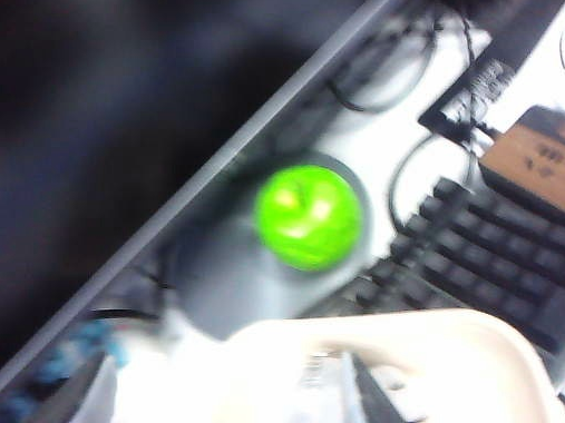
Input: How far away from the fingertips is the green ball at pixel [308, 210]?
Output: 27.8 centimetres
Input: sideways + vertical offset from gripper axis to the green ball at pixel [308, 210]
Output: right: 3.1 centimetres; down: 13.5 centimetres
